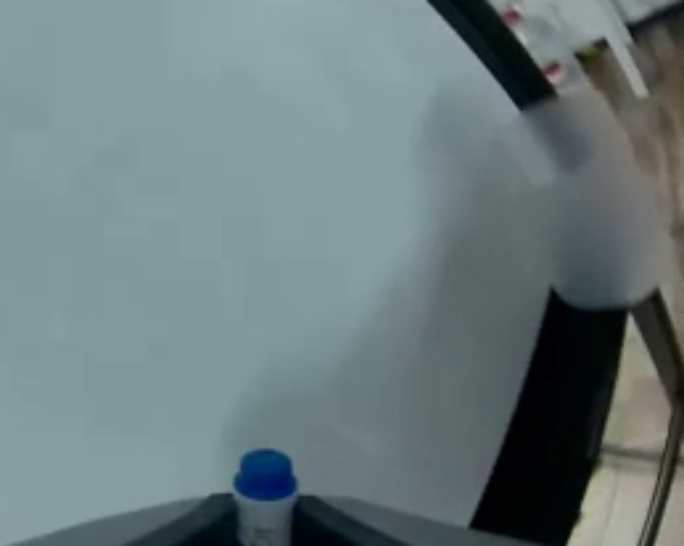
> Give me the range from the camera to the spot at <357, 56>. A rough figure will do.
0.18 m
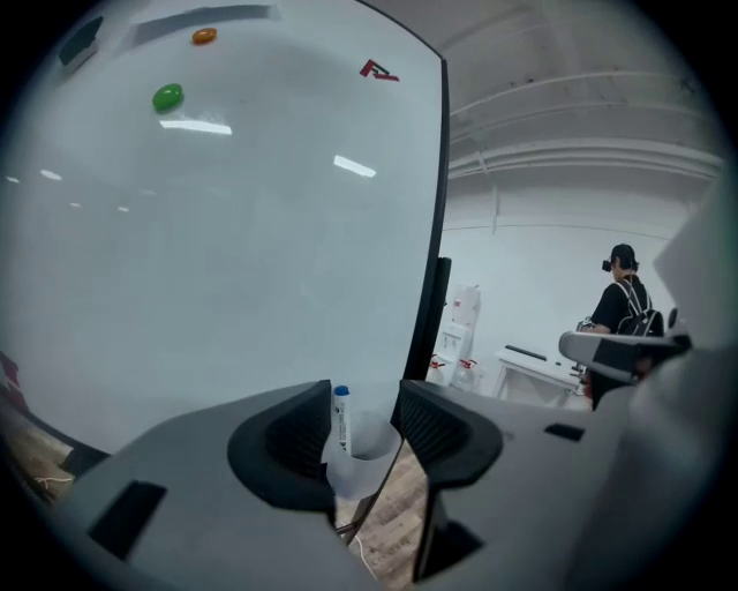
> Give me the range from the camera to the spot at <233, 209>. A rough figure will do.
0.11 m
